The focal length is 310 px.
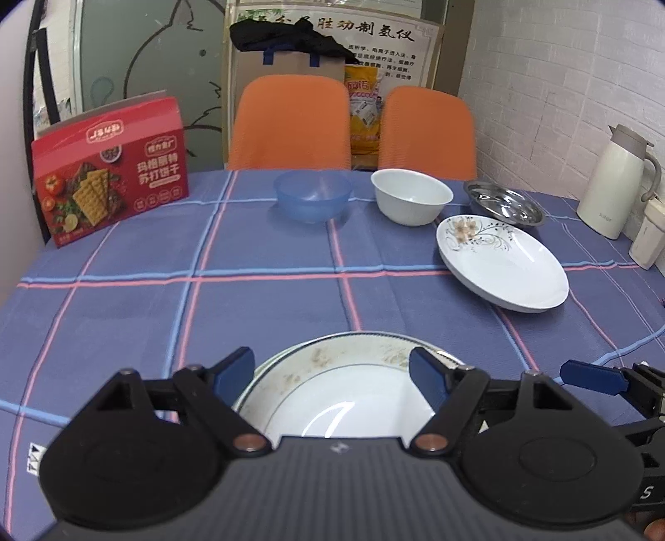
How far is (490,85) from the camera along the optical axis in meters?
1.019

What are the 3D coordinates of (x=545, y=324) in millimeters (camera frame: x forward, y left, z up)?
(293, -228, -54)

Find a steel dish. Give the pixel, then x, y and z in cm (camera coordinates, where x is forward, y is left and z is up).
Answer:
(503, 204), at (46.9, -27.3, 12.4)

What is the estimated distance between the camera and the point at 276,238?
360 millimetres

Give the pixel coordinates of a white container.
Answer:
[648, 237]

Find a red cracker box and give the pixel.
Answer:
(108, 183)

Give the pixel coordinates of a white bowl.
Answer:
(412, 200)

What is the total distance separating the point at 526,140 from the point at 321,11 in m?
0.998

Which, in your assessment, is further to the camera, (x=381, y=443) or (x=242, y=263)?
(x=242, y=263)

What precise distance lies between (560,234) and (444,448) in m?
0.587

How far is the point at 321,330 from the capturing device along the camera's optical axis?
26.3 cm

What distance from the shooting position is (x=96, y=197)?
31.3 centimetres

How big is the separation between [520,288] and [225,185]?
0.457m

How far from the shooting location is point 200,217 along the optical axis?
1.250 feet

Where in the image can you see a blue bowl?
(312, 200)

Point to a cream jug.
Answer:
(615, 183)

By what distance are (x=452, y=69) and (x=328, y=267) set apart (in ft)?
4.708

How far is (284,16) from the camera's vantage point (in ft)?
3.149

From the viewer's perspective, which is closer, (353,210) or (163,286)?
(163,286)

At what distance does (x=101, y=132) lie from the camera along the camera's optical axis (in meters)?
0.285

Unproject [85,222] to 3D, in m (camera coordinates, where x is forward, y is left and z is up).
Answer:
(0.316, 0.360, 0.076)

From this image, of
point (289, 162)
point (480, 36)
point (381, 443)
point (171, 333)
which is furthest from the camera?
point (480, 36)

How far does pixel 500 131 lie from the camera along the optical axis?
40.28 inches
